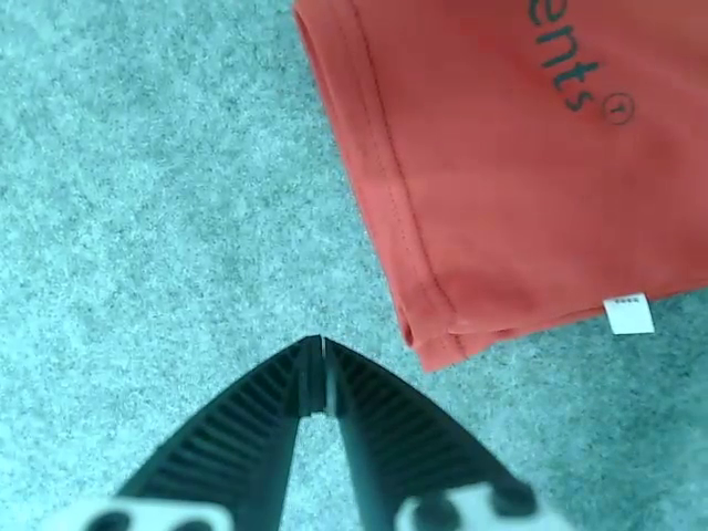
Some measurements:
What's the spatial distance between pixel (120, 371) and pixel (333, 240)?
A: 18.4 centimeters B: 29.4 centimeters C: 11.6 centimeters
C

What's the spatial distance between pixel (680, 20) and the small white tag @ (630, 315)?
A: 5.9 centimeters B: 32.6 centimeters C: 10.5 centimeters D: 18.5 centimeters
C

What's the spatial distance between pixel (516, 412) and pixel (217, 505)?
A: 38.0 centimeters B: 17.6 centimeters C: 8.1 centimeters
B

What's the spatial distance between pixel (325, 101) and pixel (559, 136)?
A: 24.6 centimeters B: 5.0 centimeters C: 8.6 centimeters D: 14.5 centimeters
C

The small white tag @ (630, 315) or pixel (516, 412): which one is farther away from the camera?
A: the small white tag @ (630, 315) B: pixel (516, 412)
B

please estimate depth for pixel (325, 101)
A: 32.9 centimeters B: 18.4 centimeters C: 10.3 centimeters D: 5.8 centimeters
B

